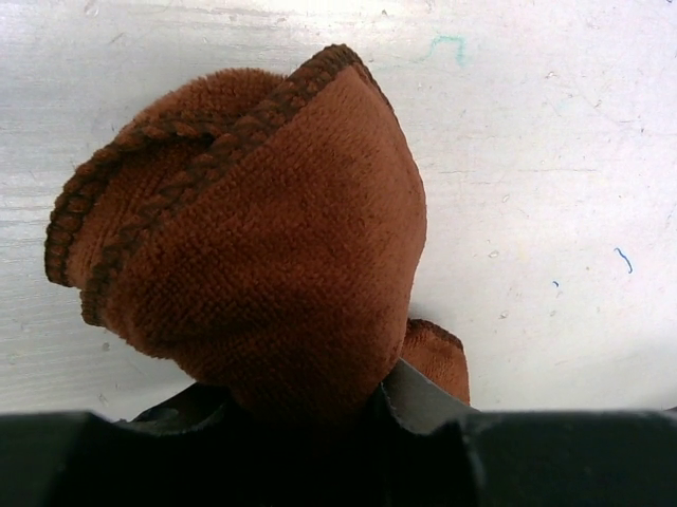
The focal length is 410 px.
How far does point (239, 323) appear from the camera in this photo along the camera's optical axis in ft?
0.249

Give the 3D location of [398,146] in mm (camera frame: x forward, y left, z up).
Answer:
(93, -12, 25)

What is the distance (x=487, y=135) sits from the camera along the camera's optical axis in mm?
152

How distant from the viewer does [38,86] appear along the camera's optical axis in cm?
10.2

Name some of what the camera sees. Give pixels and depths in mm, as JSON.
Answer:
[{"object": "rust-brown towel", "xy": [266, 243], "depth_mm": 74}]

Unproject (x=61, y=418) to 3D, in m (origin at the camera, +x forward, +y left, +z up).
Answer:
(0.033, 0.023, -0.013)

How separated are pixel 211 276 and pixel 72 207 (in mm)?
34

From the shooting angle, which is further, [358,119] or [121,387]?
[121,387]

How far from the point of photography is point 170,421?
0.065 meters

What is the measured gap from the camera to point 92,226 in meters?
0.080

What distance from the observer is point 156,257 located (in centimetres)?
7.1

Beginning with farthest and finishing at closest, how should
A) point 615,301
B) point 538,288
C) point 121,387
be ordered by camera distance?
point 615,301 → point 538,288 → point 121,387

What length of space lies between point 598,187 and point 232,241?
0.175 metres

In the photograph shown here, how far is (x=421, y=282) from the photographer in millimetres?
169

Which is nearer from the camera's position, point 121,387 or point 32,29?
point 32,29

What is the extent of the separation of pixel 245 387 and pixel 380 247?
0.128 feet

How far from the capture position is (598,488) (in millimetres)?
30
